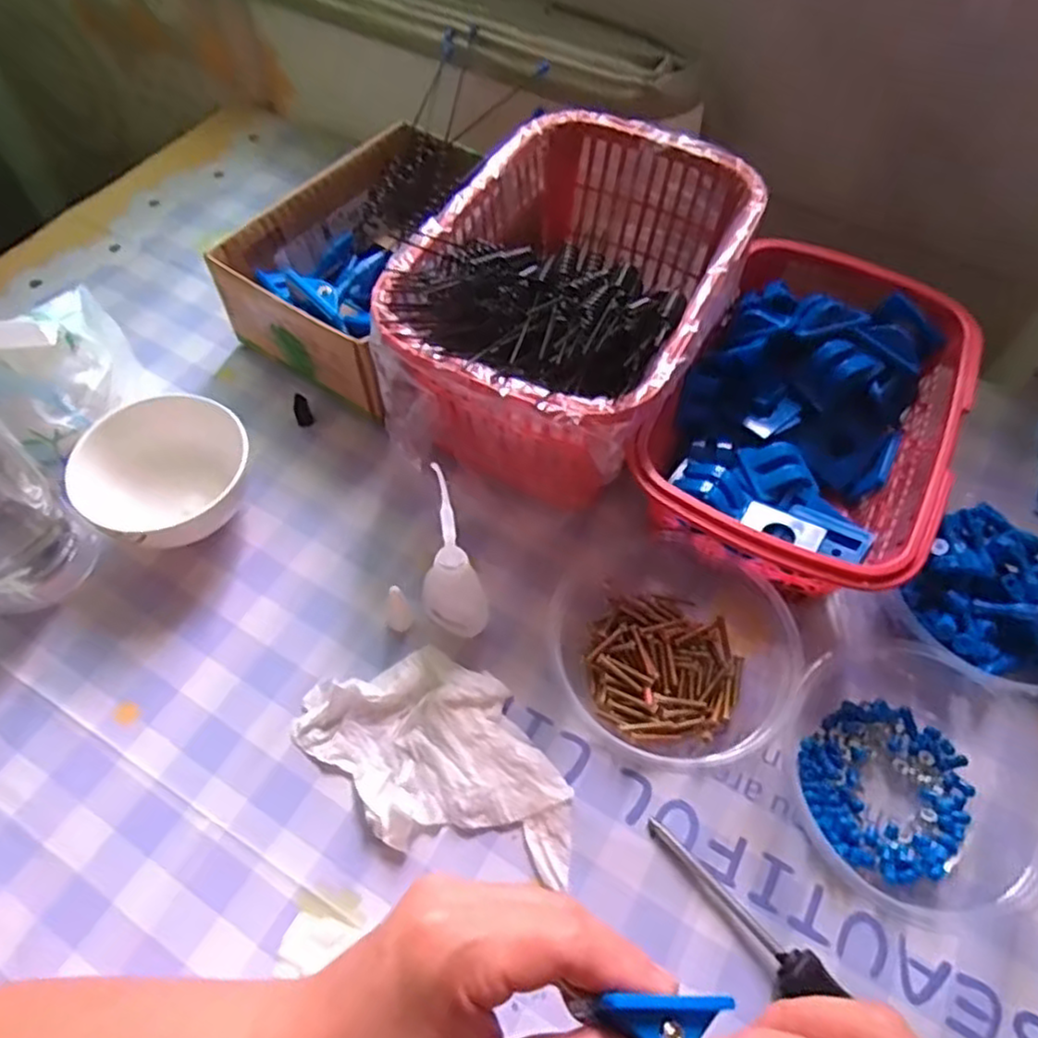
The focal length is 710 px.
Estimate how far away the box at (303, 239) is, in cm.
46.0
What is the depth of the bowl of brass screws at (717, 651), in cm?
35.2
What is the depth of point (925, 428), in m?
0.37
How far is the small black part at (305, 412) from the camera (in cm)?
44.1
